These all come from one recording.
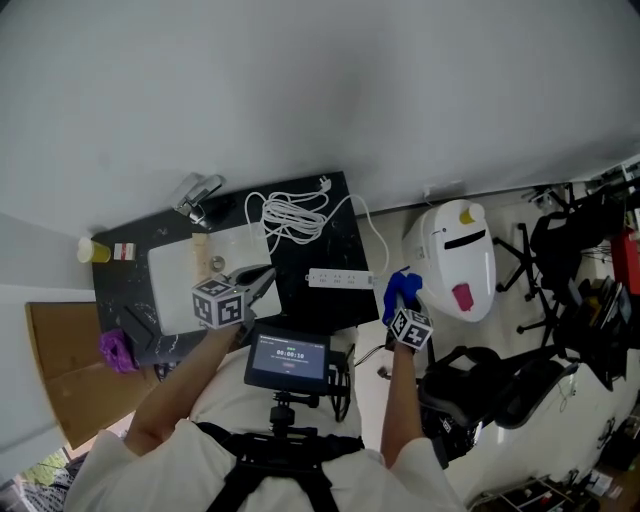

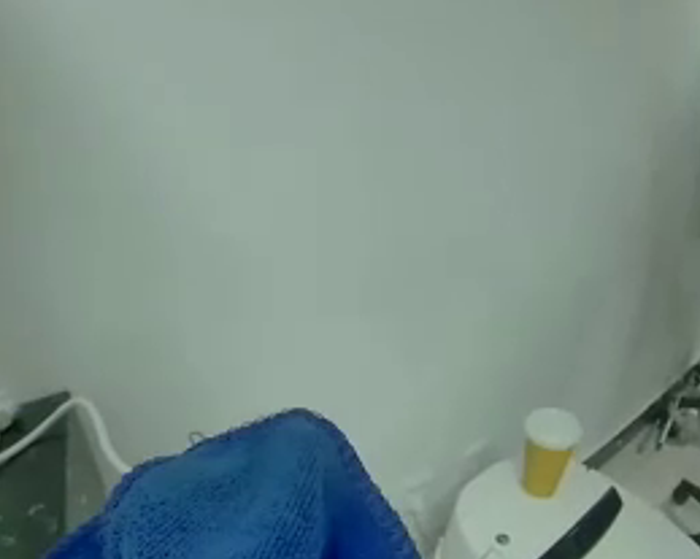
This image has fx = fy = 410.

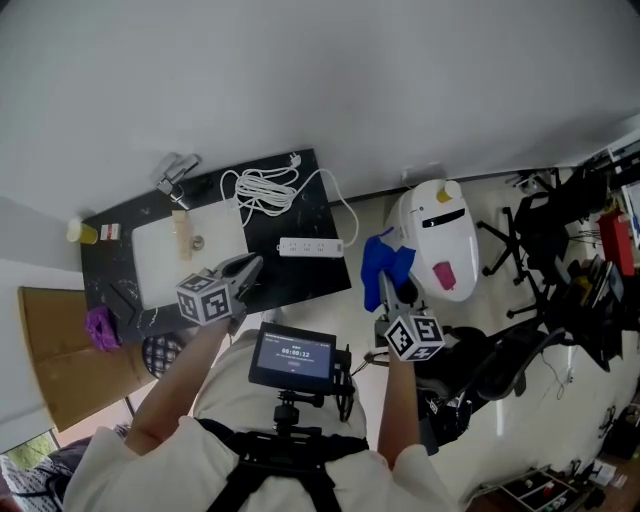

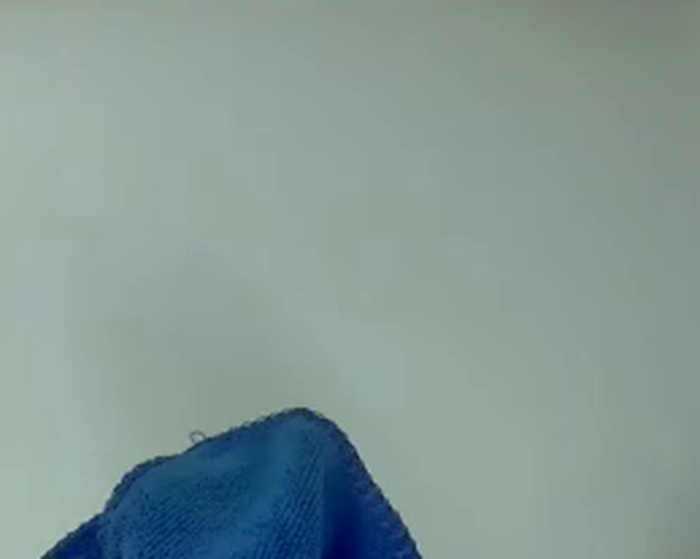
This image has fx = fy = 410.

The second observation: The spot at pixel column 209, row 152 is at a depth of 52.1 cm.
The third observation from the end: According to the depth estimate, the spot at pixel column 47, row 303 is 40.8 cm from the camera.
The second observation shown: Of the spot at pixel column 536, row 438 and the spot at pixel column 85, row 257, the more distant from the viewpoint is the spot at pixel column 536, row 438.
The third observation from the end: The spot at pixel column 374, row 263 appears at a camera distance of 67.9 cm.
